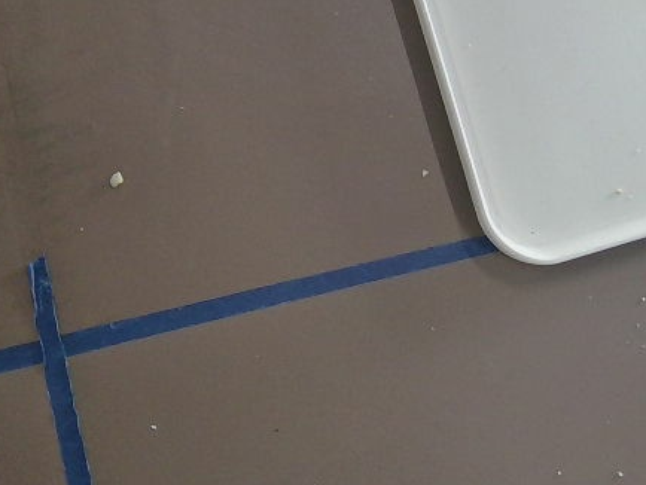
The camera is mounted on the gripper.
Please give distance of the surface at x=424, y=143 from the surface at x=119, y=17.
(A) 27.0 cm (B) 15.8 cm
(B)
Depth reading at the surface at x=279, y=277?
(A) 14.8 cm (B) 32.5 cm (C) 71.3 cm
(B)
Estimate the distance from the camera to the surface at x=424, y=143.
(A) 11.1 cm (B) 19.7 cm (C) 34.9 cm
(C)
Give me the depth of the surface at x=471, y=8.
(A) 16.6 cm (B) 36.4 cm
(B)
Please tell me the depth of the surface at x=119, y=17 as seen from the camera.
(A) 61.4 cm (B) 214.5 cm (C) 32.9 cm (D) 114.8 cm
(C)
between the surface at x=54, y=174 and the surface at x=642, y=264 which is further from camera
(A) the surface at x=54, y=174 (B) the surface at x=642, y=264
(B)
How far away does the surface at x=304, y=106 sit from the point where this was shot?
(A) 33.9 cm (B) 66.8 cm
(A)
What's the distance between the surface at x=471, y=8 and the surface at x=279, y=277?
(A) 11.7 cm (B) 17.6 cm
(B)
